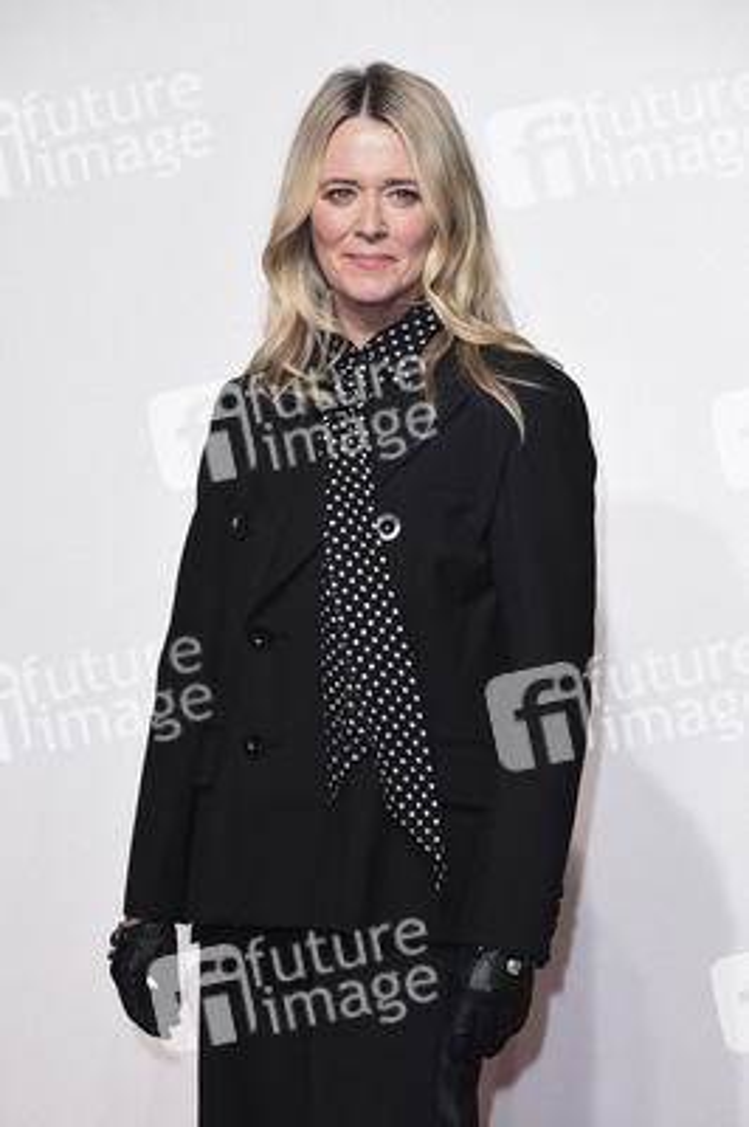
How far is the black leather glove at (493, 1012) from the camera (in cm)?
442.0
